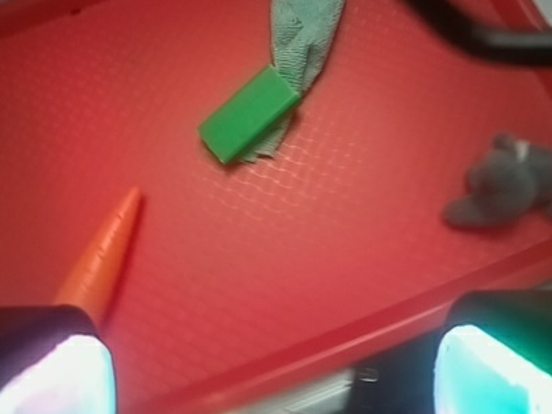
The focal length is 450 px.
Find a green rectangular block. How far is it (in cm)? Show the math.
Location: (267, 98)
Opposite edges: (211, 149), (285, 81)
Size in the image = √((285 − 211)² + (149 − 81)²) = 100 px
Physical size ≈ 6.3 cm
Depth = focal length × physical size ÷ size in the image = 450 × 6.3 ÷ 100 = 28.4 cm
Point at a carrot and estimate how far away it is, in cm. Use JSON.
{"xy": [92, 282], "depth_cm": 25.9}
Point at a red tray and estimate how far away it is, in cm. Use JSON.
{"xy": [273, 273], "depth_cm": 27.0}
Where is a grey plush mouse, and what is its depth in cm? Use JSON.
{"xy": [521, 174], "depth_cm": 25.0}
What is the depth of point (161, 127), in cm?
30.1
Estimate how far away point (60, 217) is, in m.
0.291
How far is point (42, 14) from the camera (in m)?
0.329
